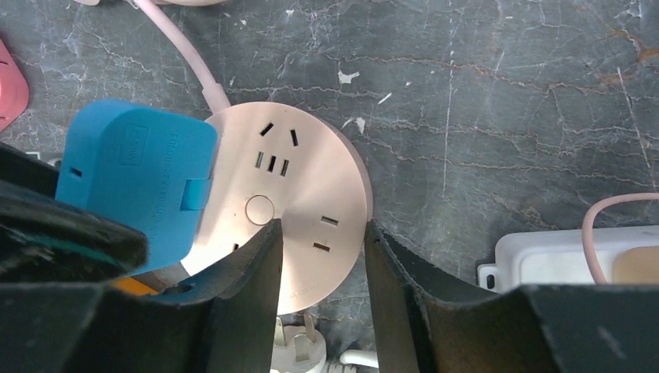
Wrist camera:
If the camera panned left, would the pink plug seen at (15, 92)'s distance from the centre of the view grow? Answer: No.
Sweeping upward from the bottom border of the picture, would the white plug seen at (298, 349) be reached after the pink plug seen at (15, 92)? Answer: No.
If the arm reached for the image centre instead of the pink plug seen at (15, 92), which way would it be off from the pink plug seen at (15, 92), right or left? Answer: Right.
